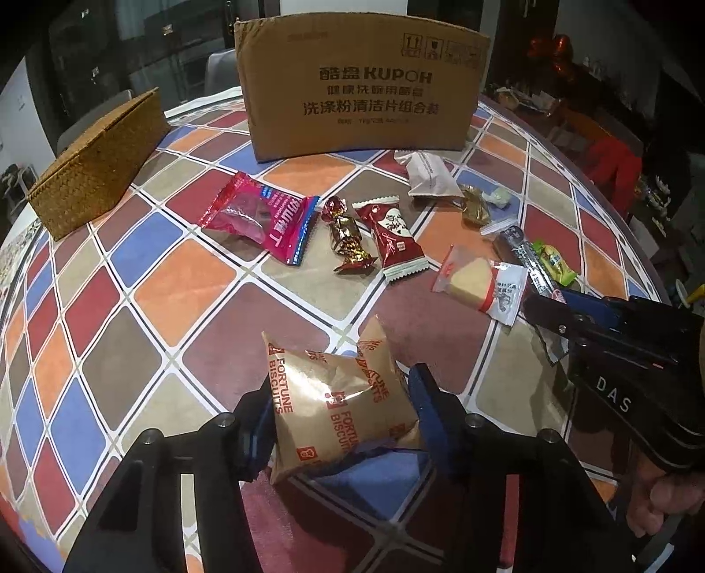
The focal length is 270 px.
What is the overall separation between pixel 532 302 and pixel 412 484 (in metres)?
0.12

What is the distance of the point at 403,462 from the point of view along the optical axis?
112mm

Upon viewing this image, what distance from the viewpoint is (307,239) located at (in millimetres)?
182

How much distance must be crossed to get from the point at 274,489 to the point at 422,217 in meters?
0.20

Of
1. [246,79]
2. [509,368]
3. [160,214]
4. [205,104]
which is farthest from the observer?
[205,104]

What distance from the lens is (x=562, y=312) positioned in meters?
0.12

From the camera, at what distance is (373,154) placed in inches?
9.78

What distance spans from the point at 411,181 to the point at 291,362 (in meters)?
0.18

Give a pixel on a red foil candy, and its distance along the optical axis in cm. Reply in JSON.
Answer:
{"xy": [348, 238], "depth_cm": 16.2}

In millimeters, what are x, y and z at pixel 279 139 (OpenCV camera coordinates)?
(-66, -151, 219)

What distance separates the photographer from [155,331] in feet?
0.47

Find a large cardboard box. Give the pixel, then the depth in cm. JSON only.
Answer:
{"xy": [361, 84], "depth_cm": 18.3}

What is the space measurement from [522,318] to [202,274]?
0.719 ft

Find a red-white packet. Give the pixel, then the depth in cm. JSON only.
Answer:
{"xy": [390, 238], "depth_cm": 16.0}

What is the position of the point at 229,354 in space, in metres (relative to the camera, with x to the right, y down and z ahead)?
(-0.067, 0.031, 0.140)

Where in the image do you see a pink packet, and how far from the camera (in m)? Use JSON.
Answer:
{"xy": [260, 216], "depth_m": 0.161}

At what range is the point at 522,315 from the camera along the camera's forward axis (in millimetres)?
155

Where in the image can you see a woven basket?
(97, 163)

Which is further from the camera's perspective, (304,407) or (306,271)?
(306,271)

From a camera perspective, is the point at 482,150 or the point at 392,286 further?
the point at 482,150

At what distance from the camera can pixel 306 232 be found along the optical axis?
0.17m

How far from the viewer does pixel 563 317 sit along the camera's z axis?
0.11 meters
